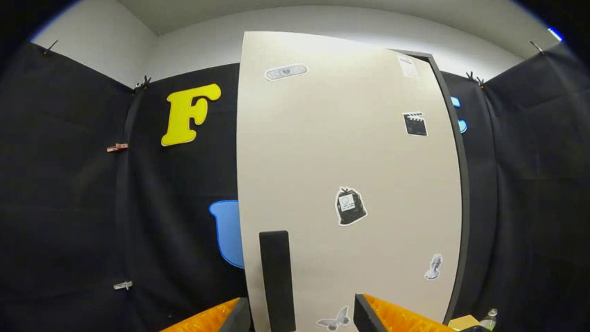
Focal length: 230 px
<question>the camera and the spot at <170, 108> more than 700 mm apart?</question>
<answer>Yes.</answer>
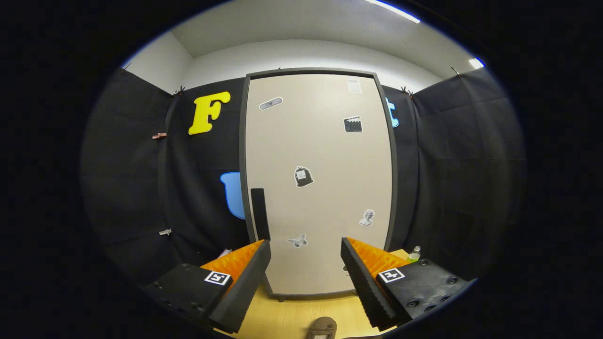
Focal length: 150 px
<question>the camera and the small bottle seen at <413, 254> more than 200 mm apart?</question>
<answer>Yes.</answer>
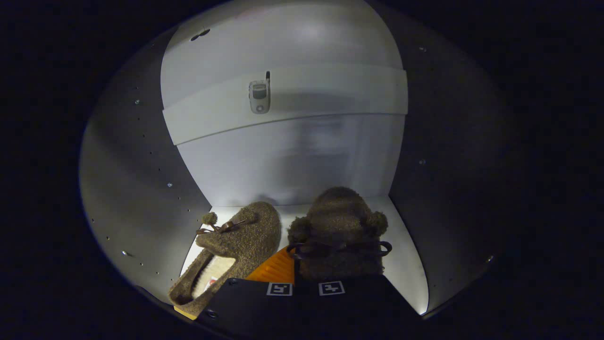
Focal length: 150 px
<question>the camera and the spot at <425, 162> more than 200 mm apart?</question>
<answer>No.</answer>
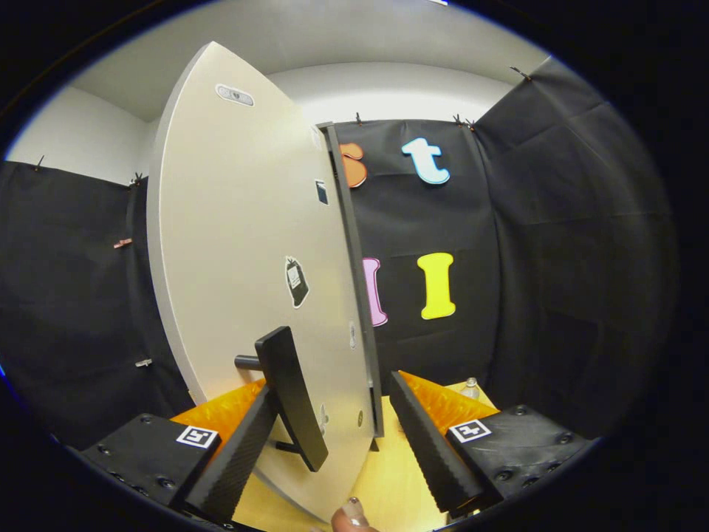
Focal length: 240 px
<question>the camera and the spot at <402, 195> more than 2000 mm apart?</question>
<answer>No.</answer>
